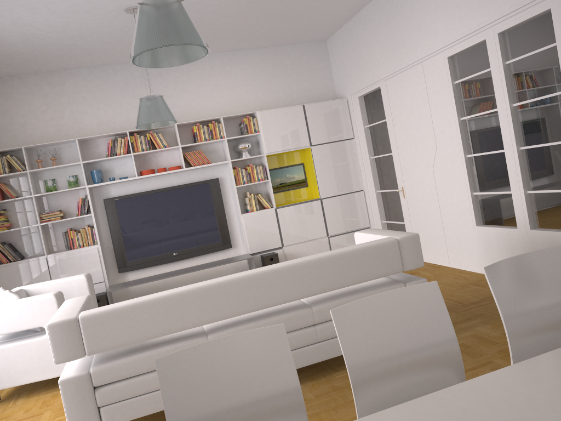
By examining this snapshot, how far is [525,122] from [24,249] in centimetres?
627

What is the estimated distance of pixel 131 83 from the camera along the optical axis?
7100mm

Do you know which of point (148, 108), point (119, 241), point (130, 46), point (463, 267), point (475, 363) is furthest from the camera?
point (119, 241)

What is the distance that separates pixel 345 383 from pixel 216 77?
539 cm

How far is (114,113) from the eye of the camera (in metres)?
7.04

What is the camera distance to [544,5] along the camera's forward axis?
12.9ft

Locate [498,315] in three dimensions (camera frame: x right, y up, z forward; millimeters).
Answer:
(1796, -949, 4006)

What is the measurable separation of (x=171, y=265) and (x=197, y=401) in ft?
18.5

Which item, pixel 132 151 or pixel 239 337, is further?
pixel 132 151

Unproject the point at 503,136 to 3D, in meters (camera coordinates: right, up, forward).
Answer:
(2.13, 0.61, 4.63)

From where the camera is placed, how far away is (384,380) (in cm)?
184

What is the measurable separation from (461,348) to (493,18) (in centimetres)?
295

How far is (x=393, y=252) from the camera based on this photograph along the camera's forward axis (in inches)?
141

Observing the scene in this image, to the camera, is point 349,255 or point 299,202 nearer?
point 349,255

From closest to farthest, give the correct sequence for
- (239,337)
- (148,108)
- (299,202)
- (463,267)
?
(239,337), (148,108), (463,267), (299,202)

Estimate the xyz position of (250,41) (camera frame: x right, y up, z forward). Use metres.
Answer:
(-0.45, 2.34, 7.19)

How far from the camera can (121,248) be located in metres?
6.89

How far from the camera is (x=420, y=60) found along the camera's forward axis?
5.61 metres

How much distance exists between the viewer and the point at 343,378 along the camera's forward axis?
3.38 m

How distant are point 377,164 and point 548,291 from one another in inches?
217

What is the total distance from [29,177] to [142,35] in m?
4.59

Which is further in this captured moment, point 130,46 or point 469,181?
point 130,46

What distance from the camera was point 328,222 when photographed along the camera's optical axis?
7529mm
